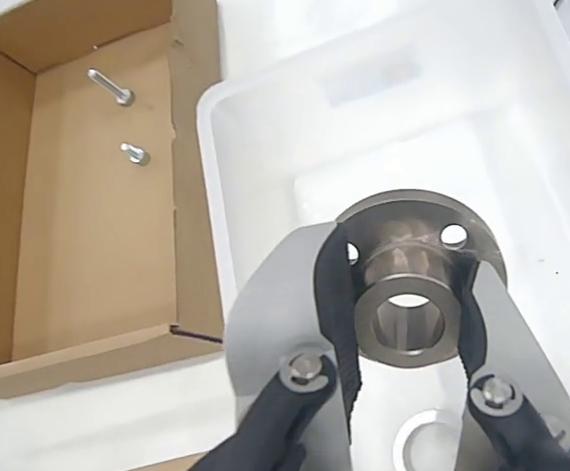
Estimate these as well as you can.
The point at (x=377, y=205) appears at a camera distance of 12 cm.
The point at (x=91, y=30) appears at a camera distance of 49 cm.
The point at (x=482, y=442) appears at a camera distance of 8 cm.
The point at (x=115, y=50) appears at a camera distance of 50 cm.
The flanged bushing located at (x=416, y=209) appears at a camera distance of 12 cm.
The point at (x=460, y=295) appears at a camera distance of 11 cm.
